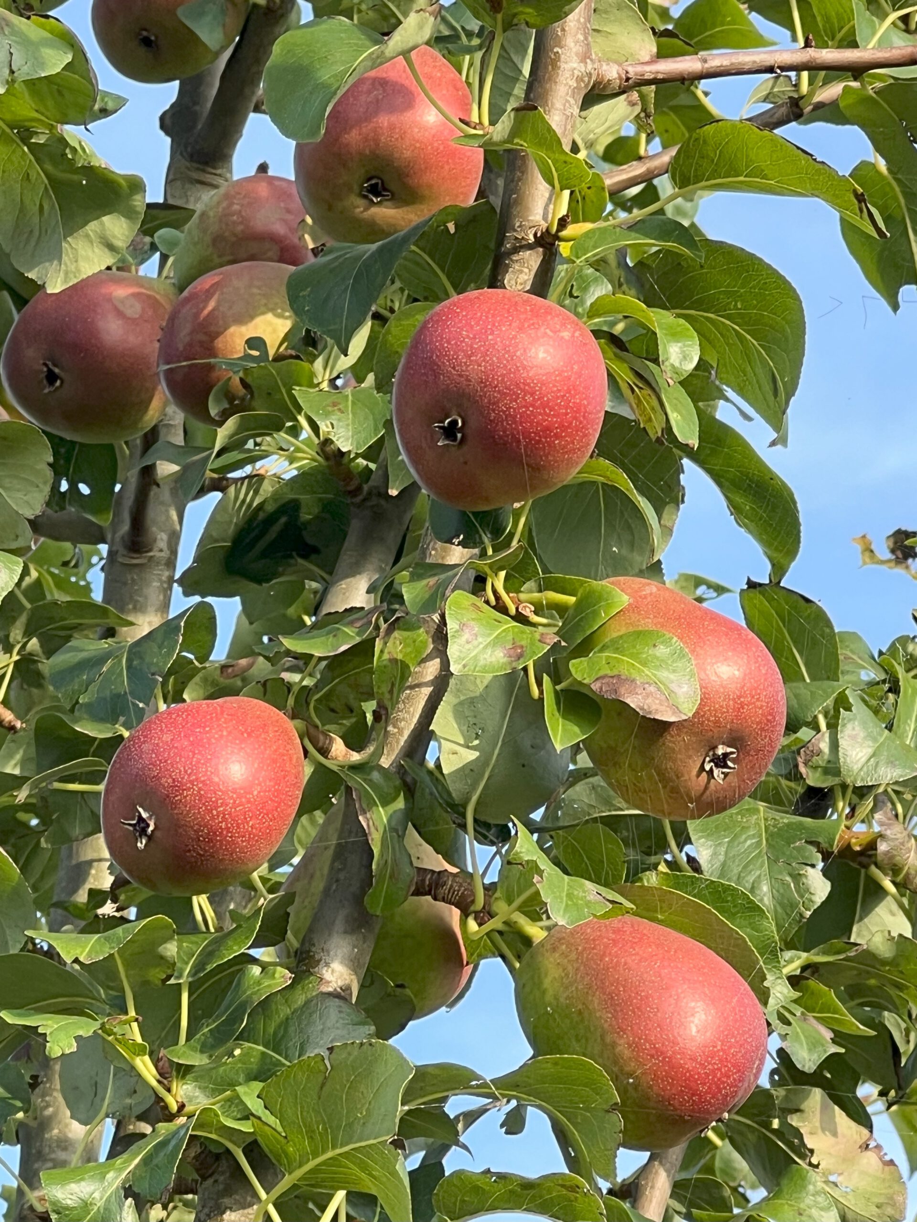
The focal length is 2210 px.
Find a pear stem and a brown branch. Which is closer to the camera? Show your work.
Pear stem: pixel (433, 99), depth ≈ 73.3 cm
Brown branch: pixel (761, 120), depth ≈ 85.4 cm
Compare the depths: 73.3 < 85.4
Answer: pear stem
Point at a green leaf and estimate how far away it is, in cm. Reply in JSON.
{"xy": [762, 169], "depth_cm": 72.6}
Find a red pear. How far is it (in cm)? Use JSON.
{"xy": [645, 1022], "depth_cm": 67.9}
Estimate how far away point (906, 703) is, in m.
0.865
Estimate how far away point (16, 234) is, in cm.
91.7
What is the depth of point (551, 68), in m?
0.751
